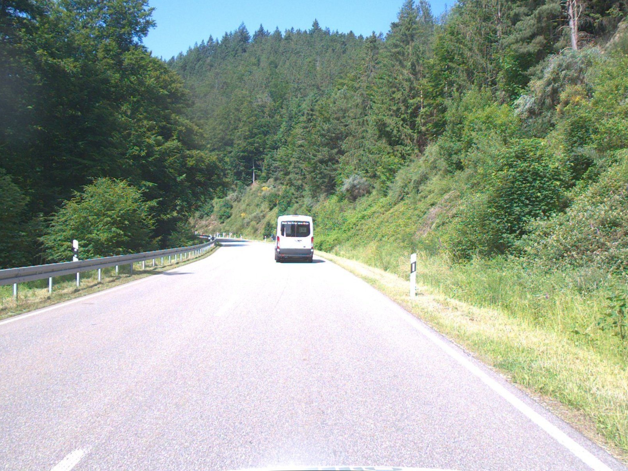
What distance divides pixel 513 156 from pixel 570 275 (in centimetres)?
736

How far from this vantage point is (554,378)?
22.0 ft

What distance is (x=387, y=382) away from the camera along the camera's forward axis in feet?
21.9

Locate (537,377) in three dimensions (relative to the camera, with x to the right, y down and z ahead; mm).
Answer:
(2394, 1445, 6764)

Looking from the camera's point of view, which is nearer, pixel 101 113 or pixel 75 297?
pixel 75 297

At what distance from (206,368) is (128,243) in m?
39.1

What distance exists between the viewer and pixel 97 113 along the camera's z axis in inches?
2150

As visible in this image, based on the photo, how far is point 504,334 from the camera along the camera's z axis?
9684 mm

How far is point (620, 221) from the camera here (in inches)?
613

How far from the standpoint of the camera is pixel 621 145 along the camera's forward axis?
2098 centimetres

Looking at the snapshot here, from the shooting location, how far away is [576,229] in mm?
17288

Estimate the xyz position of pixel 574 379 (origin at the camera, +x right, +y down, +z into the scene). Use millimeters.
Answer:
(2625, 1380, 6367)

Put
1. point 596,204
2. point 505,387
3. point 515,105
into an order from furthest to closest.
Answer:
point 515,105
point 596,204
point 505,387

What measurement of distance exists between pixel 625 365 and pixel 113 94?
63238mm

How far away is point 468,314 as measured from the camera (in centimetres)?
1206

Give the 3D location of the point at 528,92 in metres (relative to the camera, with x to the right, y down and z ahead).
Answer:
(13.80, -8.75, 40.62)

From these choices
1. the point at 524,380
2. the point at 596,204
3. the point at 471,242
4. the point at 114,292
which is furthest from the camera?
the point at 471,242

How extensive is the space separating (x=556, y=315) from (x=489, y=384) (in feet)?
20.4

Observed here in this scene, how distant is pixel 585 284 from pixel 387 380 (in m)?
8.03

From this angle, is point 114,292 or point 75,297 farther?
point 114,292

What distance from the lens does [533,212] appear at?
20.1m

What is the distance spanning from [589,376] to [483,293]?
9.22 metres

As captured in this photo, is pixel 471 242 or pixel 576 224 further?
pixel 471 242
